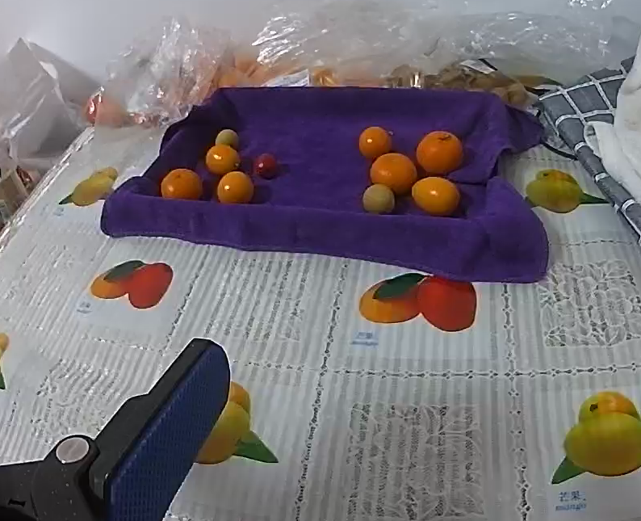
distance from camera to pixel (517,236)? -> 336mm.
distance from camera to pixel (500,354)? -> 306mm.
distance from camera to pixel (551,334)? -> 306mm.
